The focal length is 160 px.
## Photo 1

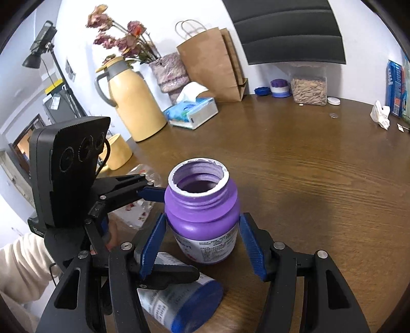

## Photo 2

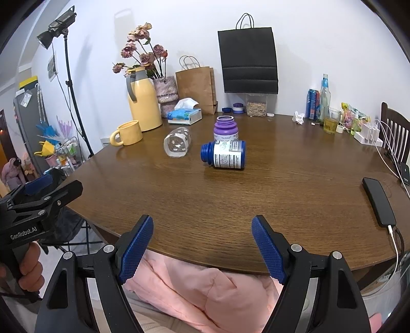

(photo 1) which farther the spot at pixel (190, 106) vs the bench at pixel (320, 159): the spot at pixel (190, 106)
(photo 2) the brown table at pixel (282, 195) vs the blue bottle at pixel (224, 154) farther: the blue bottle
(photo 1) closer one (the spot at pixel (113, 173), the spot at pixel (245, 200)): the spot at pixel (245, 200)
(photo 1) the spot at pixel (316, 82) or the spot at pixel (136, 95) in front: the spot at pixel (316, 82)
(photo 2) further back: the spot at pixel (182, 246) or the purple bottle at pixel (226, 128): the purple bottle at pixel (226, 128)
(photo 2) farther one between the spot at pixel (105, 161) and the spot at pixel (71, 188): the spot at pixel (105, 161)
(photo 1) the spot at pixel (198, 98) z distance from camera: 406 mm
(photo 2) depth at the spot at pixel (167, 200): 302 mm
